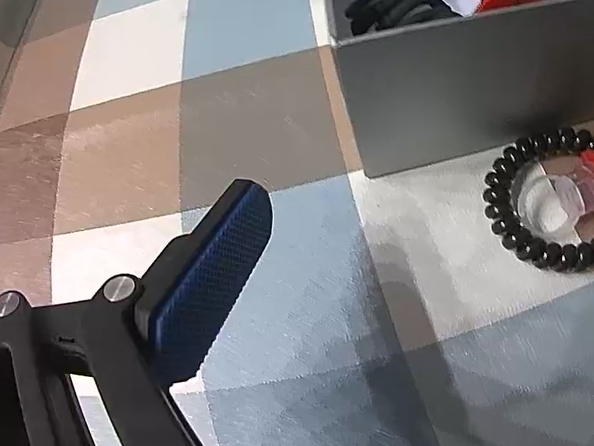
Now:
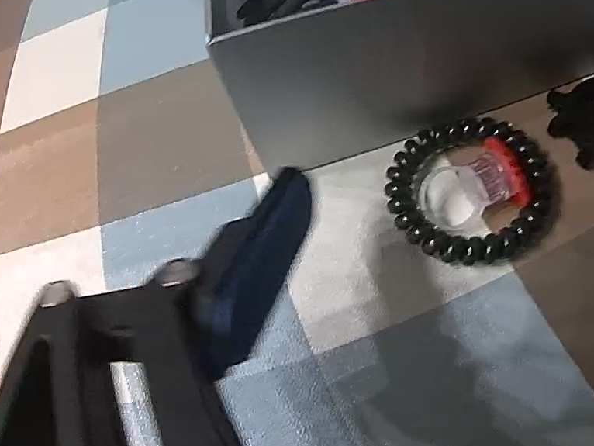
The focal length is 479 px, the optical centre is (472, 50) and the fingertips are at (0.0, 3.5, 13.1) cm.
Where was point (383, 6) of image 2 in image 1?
[504, 21]
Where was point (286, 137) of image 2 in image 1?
[394, 138]
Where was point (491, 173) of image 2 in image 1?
[588, 184]
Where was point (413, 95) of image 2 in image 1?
[518, 104]
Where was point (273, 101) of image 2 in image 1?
[390, 103]
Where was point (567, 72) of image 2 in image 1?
out of view
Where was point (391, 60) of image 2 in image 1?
[507, 72]
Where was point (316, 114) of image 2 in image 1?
[427, 118]
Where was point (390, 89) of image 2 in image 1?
[498, 99]
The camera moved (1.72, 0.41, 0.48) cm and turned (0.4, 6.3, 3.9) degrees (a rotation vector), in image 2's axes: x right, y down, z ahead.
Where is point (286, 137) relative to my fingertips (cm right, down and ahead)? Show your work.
Match in image 1: (394, 138)
Lens distortion: too large to triangulate
Depth by eye: about 13.2 cm
Right of the camera: about -5.5 cm
Down from the camera: about 2.6 cm
Offset = (right, down, depth) - fingertips = (-5.5, 2.6, 13.2) - (0.0, 3.5, 13.1) = (-5.5, -0.9, 0.1) cm
Between the fingers? no
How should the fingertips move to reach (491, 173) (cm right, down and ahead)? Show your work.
Match in image 1: (588, 184)
Lens distortion: too large to triangulate
Depth by eye: about 14.1 cm
Right of the camera = (x - centre x) * depth / focal length = (491 - 472) * 14.1 / 479 = 0.6 cm
Down from the camera = (y - centre y) * depth / focal length = (173 - 50) * 14.1 / 479 = 3.6 cm
Offset = (right, down, depth) - fingertips = (0.6, 3.6, 14.1) - (0.0, 3.5, 13.1) = (0.6, 0.1, 1.0) cm
Between the fingers? maybe
